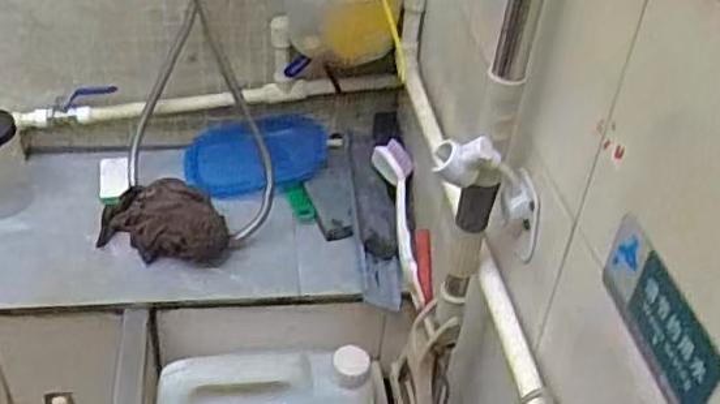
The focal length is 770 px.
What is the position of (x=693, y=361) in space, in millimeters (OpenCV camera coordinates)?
(175, 84, 405)

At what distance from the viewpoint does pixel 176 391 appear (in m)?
0.869

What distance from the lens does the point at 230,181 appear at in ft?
3.483

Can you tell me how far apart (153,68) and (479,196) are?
55.5cm

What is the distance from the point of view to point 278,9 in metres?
0.968

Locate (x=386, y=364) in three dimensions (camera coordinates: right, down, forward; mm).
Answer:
(37, 222, 1052)

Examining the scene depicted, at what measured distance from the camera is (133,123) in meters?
1.054

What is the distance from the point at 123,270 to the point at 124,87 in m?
0.247

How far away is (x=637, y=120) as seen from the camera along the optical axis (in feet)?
1.482

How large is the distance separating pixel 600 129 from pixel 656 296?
0.118 meters

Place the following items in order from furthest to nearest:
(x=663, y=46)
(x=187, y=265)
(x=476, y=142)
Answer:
1. (x=187, y=265)
2. (x=476, y=142)
3. (x=663, y=46)

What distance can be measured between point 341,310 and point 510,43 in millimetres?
521

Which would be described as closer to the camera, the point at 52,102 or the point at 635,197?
the point at 635,197

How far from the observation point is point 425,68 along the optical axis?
928mm

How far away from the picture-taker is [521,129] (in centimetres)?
59.6

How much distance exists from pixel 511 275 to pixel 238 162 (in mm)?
529

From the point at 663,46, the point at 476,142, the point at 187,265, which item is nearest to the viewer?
the point at 663,46

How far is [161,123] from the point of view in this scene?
1.070 m

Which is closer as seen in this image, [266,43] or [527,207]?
[527,207]

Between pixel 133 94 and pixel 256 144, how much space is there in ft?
0.579

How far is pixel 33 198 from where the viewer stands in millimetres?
1022

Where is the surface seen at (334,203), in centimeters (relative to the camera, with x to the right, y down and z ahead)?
(-3.4, 0.3, 103.4)

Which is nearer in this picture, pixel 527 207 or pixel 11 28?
pixel 527 207
